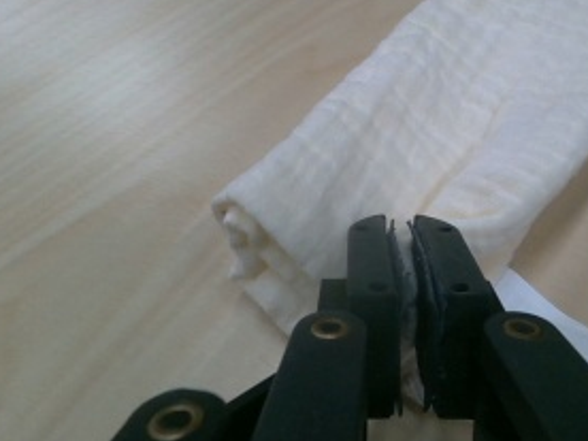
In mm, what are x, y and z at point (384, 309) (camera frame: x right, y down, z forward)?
(15, 15, 74)

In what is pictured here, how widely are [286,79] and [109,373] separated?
4.24 inches

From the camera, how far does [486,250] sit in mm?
99

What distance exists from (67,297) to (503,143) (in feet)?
0.412

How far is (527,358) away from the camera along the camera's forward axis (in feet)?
0.194

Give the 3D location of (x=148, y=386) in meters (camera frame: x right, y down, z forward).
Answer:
(-0.034, 0.039, 0.114)

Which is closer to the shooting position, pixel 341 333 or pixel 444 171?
pixel 341 333

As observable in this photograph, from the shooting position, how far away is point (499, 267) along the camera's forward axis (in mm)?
98

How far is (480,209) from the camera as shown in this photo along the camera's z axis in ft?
0.347

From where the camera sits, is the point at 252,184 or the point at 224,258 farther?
the point at 224,258

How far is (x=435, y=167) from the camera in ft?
0.408

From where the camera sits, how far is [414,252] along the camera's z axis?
0.094m

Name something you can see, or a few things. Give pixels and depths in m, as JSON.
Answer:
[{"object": "folded cloth", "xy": [501, 107], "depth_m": 0.139}]

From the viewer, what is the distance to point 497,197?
0.107 metres

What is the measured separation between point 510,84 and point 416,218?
82 millimetres

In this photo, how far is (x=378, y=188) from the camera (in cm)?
11.7

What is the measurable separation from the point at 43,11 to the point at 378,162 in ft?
0.535

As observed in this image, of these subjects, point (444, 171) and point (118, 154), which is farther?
point (118, 154)
